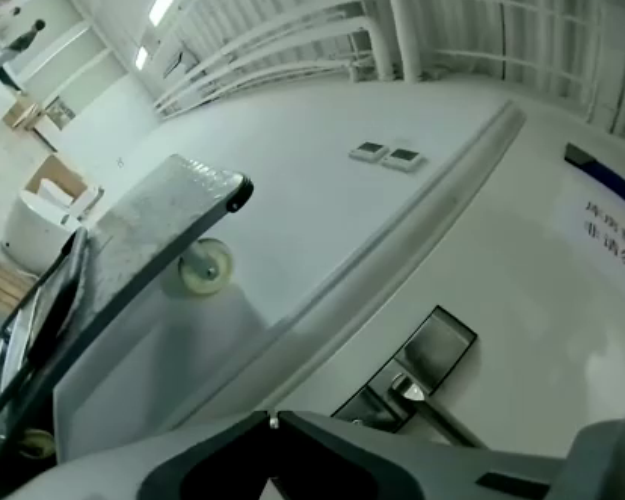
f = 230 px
Prompt: Measure point (274, 142) to point (405, 148), straight line.
a) 24.9 centimetres
b) 53.3 centimetres
Response: b) 53.3 centimetres

Prompt: Quick one: point (274, 142) or point (471, 324), which is farther out from the camera?
a) point (471, 324)
b) point (274, 142)
Response: b) point (274, 142)

Prompt: Which is further into the scene, point (150, 231) or point (341, 375)?
a) point (150, 231)
b) point (341, 375)
Response: a) point (150, 231)

Prompt: i need the depth for point (298, 236)
a) 31.7 centimetres
b) 52.5 centimetres
Response: b) 52.5 centimetres

Prompt: From the camera's point of view, how much farther is point (405, 148) than point (467, 372)?
a) 88.0 centimetres
b) 39.5 centimetres
c) 58.9 centimetres
Response: b) 39.5 centimetres

Prompt: Straight-line distance, point (298, 236) to point (467, 372)?
a) 27.7 centimetres
b) 40.5 centimetres
Response: b) 40.5 centimetres

Prompt: What distance separates point (471, 324) from point (150, 231)?
a) 55.5 centimetres
b) 38.1 centimetres
Response: a) 55.5 centimetres

